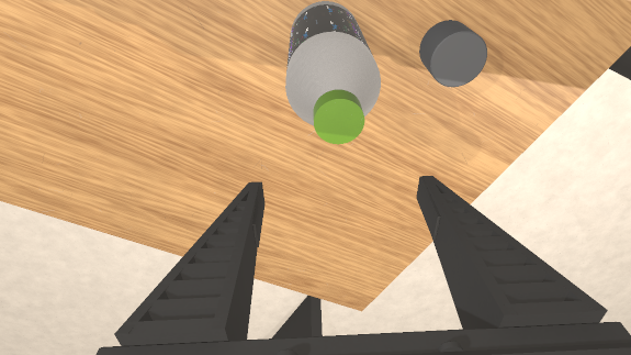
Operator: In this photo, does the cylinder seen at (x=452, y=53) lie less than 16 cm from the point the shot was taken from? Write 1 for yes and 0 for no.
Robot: 0
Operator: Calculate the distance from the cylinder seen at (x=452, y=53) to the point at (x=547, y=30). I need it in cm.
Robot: It comes to 11.4 cm.
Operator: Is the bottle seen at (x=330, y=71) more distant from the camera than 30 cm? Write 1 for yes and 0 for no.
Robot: 0
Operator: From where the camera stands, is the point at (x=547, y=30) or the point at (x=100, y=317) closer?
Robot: The point at (x=547, y=30) is closer to the camera.
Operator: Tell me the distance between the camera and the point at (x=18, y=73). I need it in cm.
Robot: 36.4 cm, roughly.
